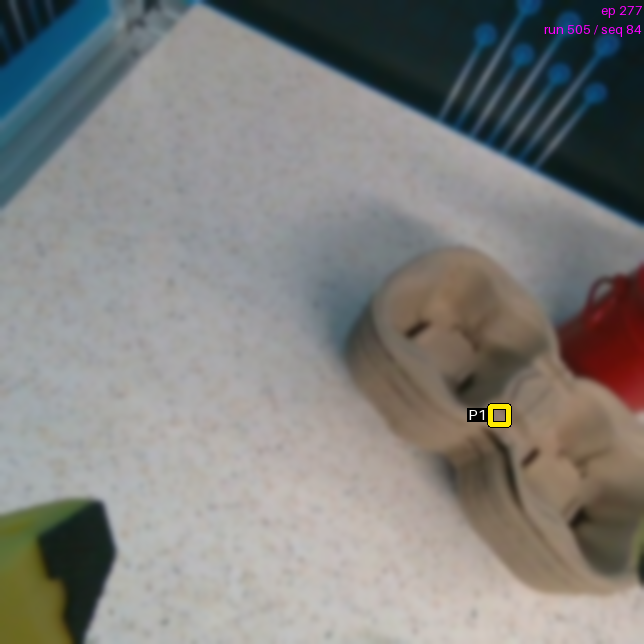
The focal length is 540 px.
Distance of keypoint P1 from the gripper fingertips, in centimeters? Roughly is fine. 22
